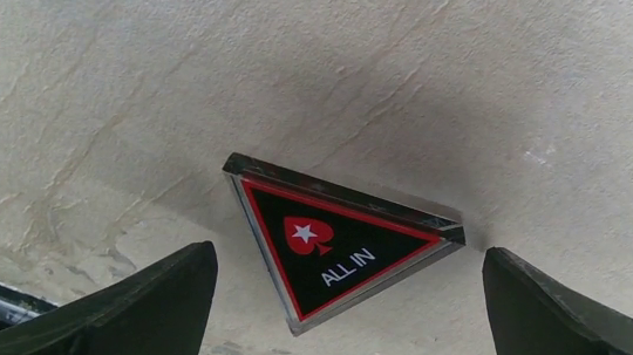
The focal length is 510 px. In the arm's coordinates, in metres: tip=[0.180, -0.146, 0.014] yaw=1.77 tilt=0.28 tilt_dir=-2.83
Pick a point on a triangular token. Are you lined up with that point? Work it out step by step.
Triangular token: pixel (344, 241)
Going straight down, the gripper lands at: (349, 246)
Gap right in the image ≈ -0.002 m
Gap up in the image ≈ 0.002 m
Image right, in the arm's axes = (cos(yaw), sin(yaw)) = (cos(1.77), sin(1.77)) = (-0.198, 0.980)
Image up, in the arm's axes = (-sin(yaw), cos(yaw)) = (-0.980, -0.198)
Move = gap right · image right + gap up · image up = -0.002 · (-0.198, 0.980) + 0.002 · (-0.980, -0.198) = (-0.002, -0.002) m
Target = tip + move = (0.180, -0.146) + (-0.002, -0.002) = (0.178, -0.148) m
Distance to move = √((-0.002)² + (-0.002)²) = 0.003 m
Lined up (within 0.02 m)? 0.003 < 0.02, so yes
